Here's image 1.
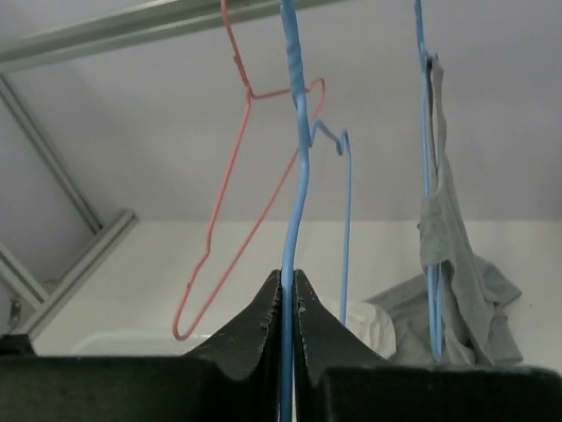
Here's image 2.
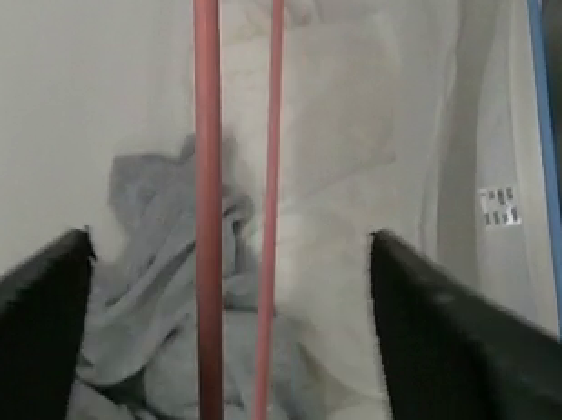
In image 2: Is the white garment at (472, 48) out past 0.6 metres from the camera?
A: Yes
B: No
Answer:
B
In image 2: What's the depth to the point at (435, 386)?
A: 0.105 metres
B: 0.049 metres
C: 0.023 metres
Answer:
A
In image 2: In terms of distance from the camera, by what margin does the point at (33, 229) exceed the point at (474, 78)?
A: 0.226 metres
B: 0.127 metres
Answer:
A
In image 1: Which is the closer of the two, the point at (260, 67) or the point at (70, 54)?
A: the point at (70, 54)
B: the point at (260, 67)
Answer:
A
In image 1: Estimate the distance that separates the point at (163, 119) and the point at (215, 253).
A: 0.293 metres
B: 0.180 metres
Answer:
A
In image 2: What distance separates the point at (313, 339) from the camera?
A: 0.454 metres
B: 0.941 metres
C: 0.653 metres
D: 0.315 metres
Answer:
A
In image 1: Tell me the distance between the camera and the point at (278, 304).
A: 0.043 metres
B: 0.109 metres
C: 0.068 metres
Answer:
B
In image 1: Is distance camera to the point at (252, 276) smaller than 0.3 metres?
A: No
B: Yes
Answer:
A
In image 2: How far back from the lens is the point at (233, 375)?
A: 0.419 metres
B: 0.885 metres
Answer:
A
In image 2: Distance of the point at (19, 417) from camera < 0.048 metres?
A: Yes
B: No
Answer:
B
